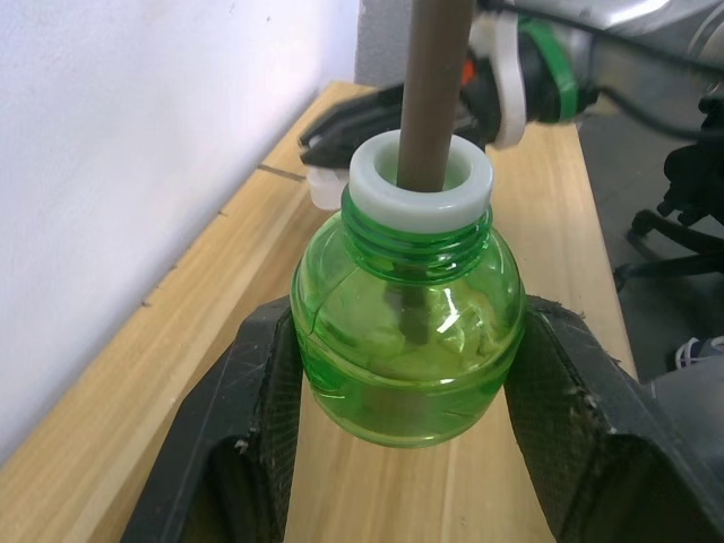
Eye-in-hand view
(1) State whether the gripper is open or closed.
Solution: The gripper is partly open, with its fingers closed around an object.
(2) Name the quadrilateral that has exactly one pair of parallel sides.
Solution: A trapezoid (trapezium)
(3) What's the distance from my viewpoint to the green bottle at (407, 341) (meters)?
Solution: about 0.070 m
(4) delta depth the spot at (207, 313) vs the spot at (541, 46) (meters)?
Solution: about 0.071 m
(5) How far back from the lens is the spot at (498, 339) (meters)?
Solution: about 0.074 m
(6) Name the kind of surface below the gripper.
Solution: A light wooden tabletop
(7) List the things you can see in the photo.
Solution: There is a green translucent bottle with a brown rod in its neck, two dark gripper fingers, a blurry black, white and green device with cables, a wooden surface, a white wall, and part of a wheeled chair base and a shoe on the right.
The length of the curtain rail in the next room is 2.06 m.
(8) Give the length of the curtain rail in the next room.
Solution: The curtain rail in the next room is 2.06 m long.
